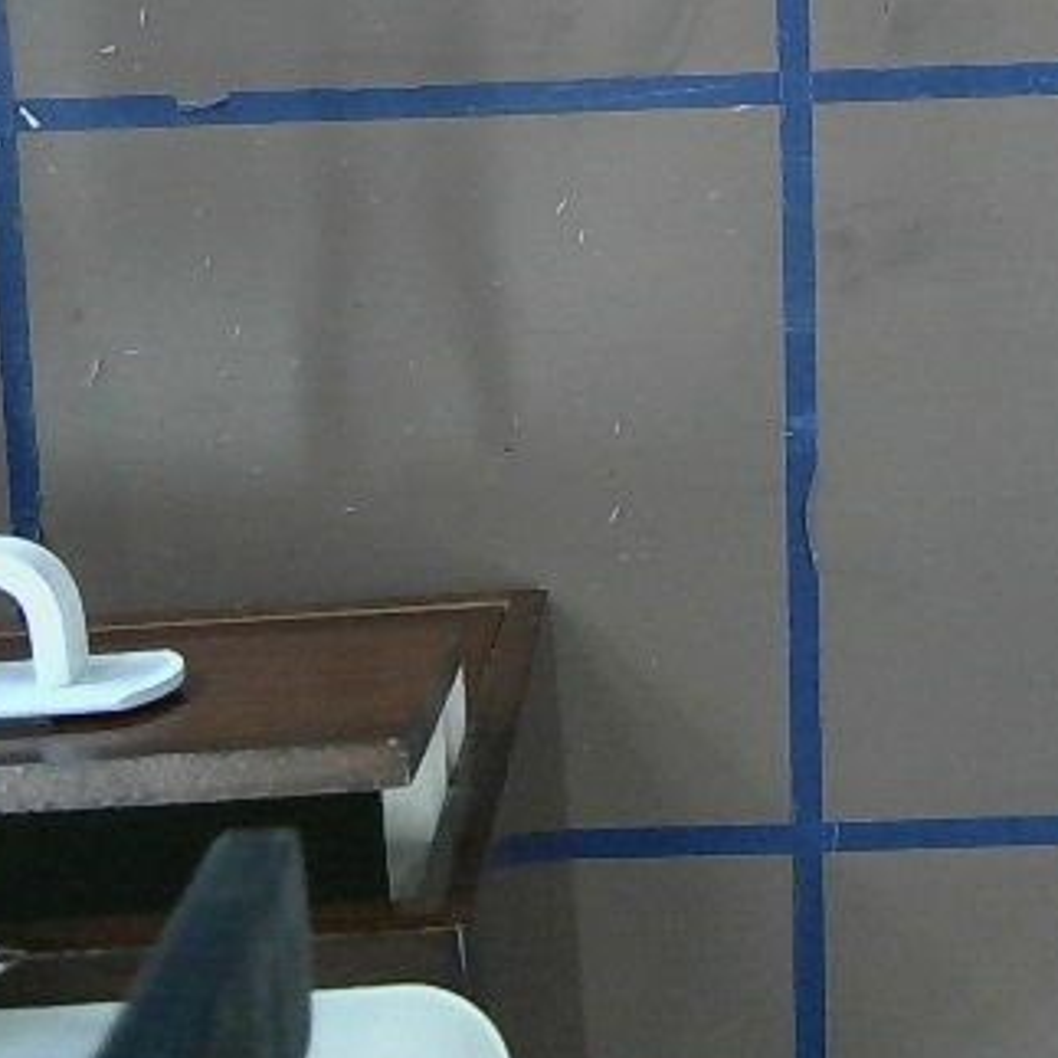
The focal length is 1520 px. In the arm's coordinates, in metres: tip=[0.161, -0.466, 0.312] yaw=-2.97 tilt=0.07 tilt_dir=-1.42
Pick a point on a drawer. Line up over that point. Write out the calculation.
Drawer: pixel (83, 784)
Where the gripper would land: (689, 460)
Error right in the picture ≈ -0.127 m
Error up in the picture ≈ -0.040 m
Picture right, in the arm's axes = (cos(yaw), sin(yaw)) = (cos(-2.97), sin(-2.97)) = (-0.985, -0.171)
Picture up, in the arm's axes = (-sin(yaw), cos(yaw)) = (0.171, -0.985)
Move = error right × picture right + error up × picture up = -0.127 × (-0.985, -0.171) + (-0.040) × (0.171, -0.985) = (0.118, 0.061) m
New position = tip + move = (0.161, -0.466) + (0.118, 0.061) = (0.279, -0.405) m
Distance to move = √(0.118² + 0.061²) = 0.133 m
Lined up before the move (within 0.02 m)? 0.133 ≥ 0.02, so no
